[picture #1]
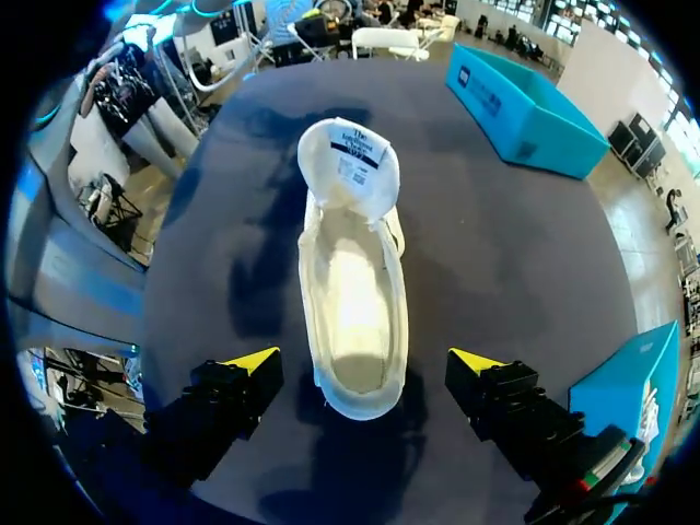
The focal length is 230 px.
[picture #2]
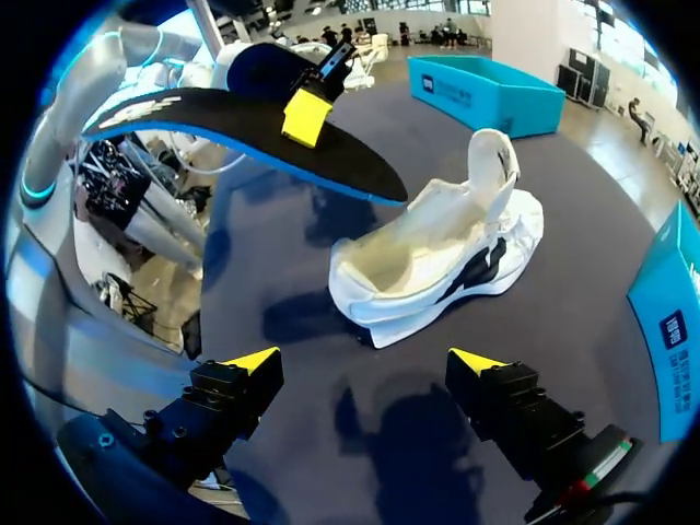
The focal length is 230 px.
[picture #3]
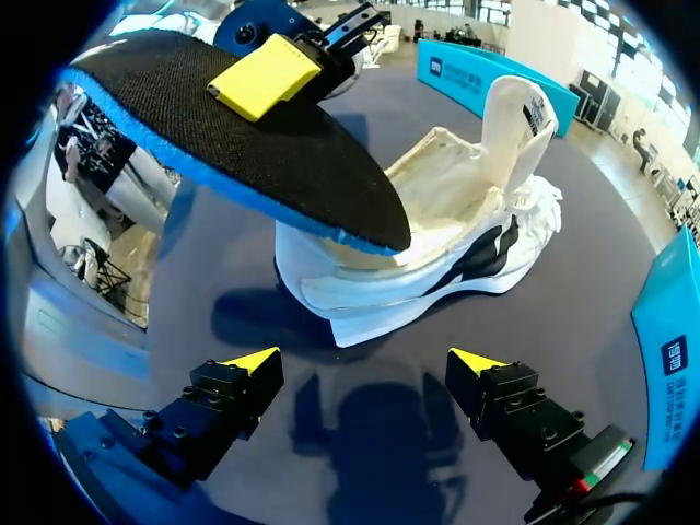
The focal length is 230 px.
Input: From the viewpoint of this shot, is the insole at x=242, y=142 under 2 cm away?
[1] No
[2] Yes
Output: 1
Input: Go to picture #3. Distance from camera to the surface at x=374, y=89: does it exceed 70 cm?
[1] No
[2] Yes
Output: 1
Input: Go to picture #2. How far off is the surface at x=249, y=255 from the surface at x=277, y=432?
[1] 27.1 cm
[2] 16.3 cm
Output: 1
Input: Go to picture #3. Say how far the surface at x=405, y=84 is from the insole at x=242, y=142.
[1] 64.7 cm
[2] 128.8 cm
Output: 1
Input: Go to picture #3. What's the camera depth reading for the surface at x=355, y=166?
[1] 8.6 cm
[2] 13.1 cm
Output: 1
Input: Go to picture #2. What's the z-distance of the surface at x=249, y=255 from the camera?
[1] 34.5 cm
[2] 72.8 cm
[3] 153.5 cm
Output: 1
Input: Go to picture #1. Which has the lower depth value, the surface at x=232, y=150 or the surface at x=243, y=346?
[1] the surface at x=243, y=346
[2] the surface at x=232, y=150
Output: 1
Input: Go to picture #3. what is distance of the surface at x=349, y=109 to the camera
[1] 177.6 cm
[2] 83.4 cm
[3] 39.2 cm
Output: 3
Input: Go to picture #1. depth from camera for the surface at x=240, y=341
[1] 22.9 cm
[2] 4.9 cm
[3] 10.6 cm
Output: 1
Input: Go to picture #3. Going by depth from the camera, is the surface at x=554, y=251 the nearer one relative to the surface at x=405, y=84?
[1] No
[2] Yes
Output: 2
